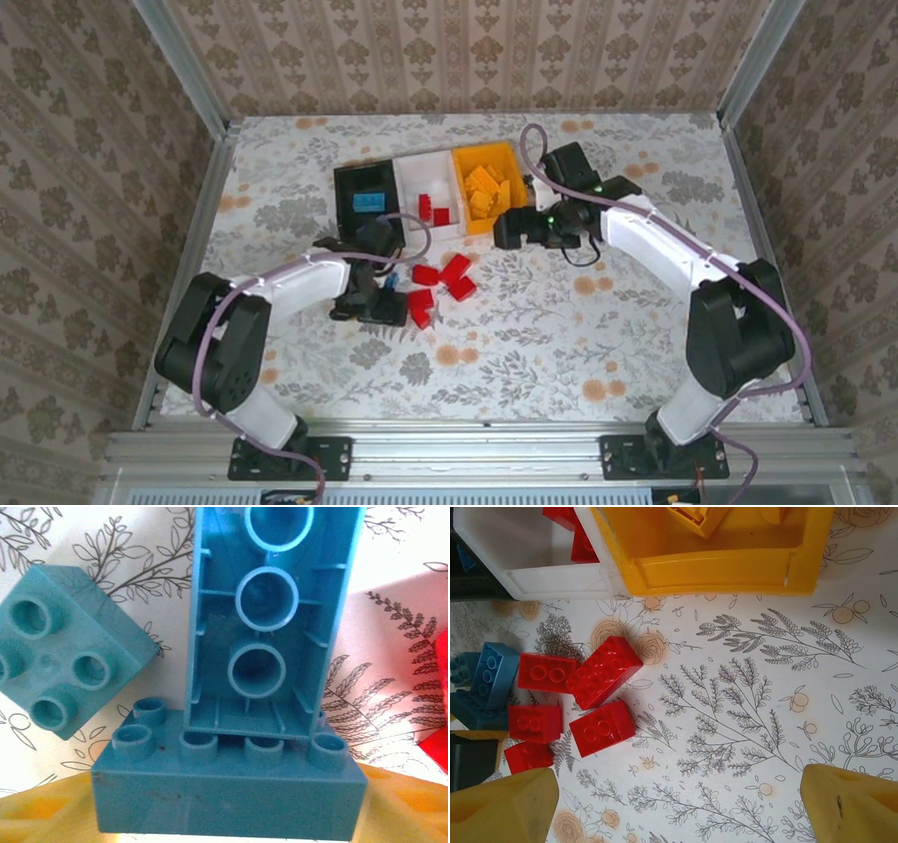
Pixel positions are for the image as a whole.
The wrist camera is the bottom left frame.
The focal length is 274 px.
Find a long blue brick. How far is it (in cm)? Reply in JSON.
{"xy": [227, 787], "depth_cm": 6.3}
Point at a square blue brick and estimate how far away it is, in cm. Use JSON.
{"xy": [63, 654], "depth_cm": 6.3}
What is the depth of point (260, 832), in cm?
6.8
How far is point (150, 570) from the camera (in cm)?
7.5
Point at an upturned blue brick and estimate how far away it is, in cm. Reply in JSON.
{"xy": [270, 619], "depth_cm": 6.6}
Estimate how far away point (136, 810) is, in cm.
6.5
